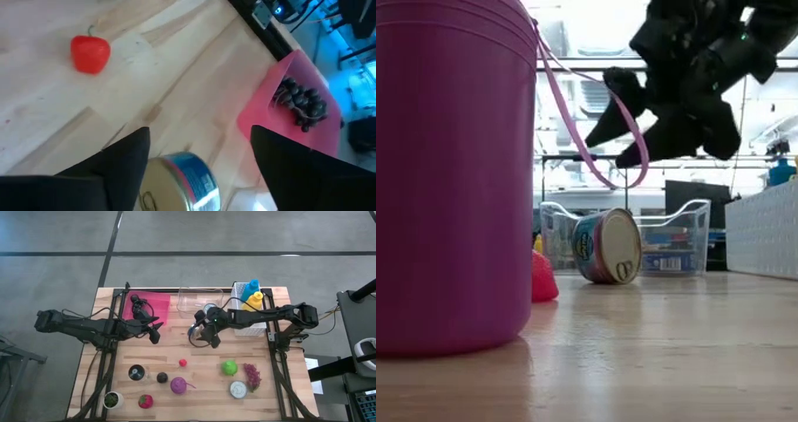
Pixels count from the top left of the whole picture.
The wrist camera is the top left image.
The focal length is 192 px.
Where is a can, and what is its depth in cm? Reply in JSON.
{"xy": [178, 182], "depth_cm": 15.5}
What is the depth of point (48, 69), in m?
0.20
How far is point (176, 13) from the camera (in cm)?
34.1
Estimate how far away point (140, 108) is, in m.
0.24
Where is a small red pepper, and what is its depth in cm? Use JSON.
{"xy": [90, 54], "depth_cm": 20.3}
